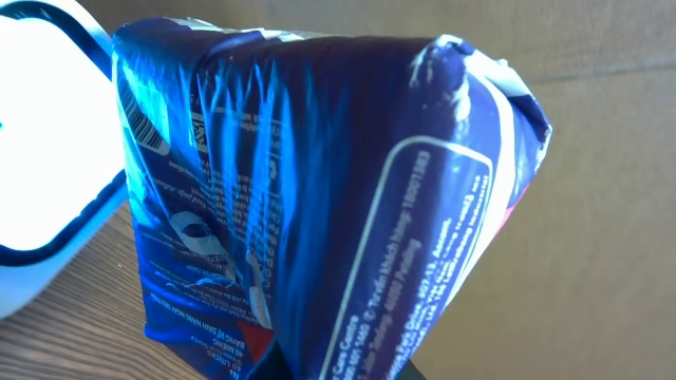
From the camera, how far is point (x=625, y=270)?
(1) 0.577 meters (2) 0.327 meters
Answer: 2
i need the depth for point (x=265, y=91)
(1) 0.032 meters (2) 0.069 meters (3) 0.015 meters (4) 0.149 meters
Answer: 2
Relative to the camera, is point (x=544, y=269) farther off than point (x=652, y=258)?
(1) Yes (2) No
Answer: 1
